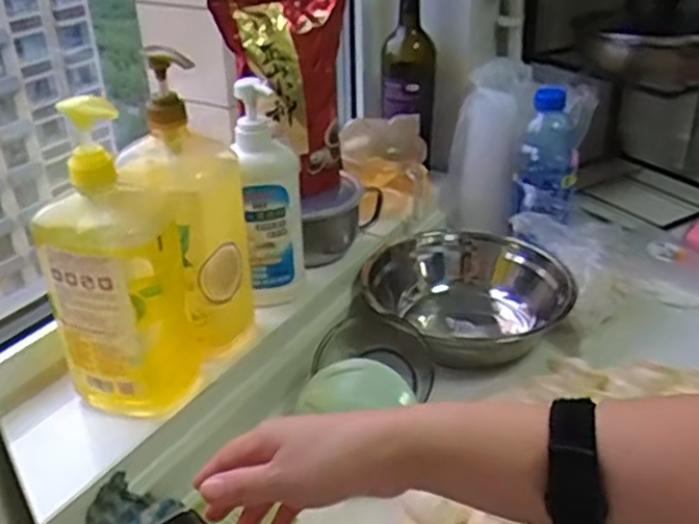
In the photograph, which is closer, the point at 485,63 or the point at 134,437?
the point at 134,437

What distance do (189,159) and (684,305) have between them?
0.675m

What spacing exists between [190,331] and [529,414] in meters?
0.409

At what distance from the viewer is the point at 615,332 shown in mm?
904

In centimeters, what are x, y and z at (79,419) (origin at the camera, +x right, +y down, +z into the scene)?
(-26.4, 15.4, 71.9)

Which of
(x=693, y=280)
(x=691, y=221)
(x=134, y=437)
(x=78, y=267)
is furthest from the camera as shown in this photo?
(x=691, y=221)

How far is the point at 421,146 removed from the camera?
0.965m

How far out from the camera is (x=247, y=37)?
0.771 m

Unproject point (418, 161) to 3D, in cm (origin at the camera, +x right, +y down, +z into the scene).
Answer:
(9.0, -13.0, 95.3)

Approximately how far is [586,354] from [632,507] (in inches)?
22.29

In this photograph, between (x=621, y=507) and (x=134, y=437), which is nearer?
(x=621, y=507)

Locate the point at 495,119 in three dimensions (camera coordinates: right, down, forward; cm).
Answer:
(20.0, -19.5, 100.4)

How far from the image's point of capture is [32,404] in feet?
2.437

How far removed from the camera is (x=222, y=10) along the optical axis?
76.3 cm

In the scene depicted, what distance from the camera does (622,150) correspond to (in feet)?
4.411

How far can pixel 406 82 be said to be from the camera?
1.011 m

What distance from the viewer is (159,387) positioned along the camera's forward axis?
2.183 ft

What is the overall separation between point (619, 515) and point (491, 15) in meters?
0.860

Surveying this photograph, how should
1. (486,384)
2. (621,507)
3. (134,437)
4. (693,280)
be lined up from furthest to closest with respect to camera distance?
(693,280) → (486,384) → (134,437) → (621,507)

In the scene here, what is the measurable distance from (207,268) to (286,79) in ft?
0.784

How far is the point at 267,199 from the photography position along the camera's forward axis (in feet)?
2.490

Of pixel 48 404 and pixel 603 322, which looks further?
pixel 603 322

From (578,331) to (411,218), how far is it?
0.899 ft
